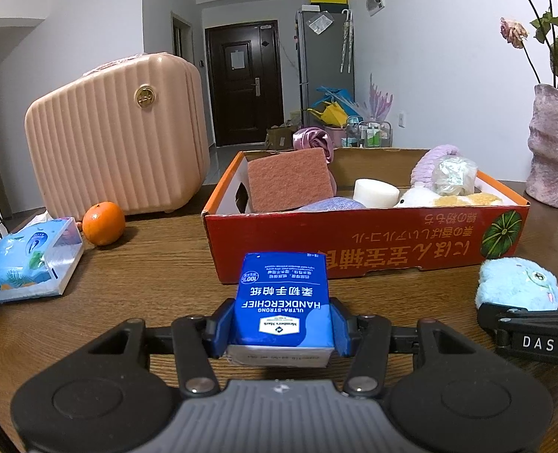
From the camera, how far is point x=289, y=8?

roughly 3.46 meters

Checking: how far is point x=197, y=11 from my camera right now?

roughly 3.30 meters

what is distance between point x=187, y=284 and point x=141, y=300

roughly 0.05 meters

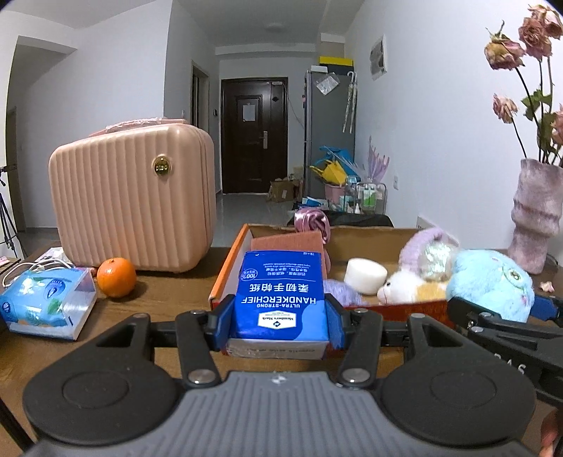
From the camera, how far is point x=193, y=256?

roughly 0.39 meters

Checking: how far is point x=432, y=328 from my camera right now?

roughly 0.08 meters

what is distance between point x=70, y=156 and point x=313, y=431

roughly 0.48 meters

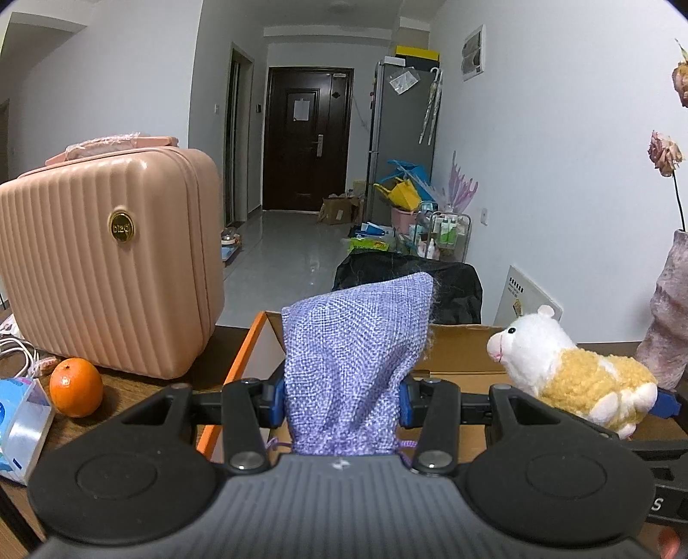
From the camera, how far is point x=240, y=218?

roughly 3.72 meters

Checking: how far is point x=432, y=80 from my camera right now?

roughly 2.30 meters

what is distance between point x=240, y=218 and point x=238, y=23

roughly 2.34 meters

